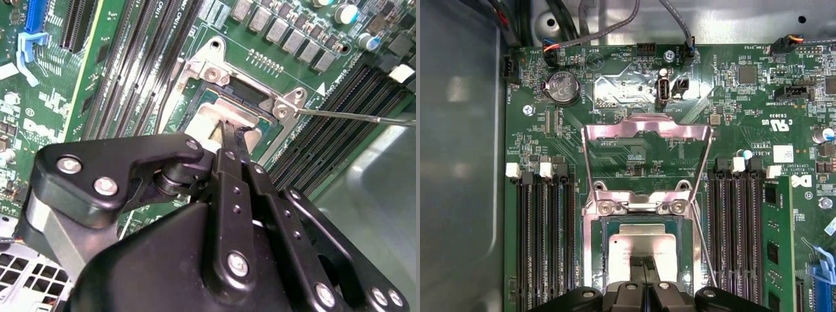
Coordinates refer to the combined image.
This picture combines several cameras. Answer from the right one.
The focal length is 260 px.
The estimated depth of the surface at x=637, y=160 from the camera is 16.9 cm.
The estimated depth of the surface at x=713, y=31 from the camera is 18.7 cm.
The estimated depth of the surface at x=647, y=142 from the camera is 17.0 cm.
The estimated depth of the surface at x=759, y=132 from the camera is 17.0 cm.
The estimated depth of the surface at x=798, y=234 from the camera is 16.6 cm.
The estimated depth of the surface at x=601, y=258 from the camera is 16.5 cm.
